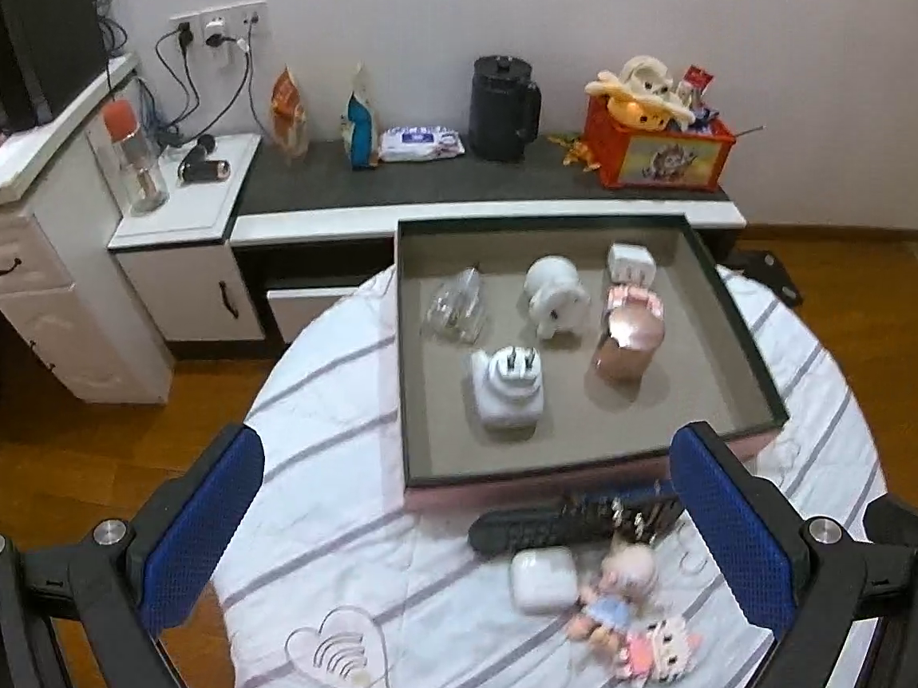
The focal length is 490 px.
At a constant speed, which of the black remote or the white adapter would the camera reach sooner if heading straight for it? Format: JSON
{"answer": "the black remote"}
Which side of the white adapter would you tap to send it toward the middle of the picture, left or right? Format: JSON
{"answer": "right"}
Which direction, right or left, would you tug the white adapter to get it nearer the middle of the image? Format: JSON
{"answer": "left"}
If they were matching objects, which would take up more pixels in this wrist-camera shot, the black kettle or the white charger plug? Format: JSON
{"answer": "the white charger plug"}
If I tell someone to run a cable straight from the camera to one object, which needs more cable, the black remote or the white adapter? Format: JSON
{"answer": "the white adapter"}
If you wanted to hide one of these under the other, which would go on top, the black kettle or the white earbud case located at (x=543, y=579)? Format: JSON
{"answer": "the black kettle"}
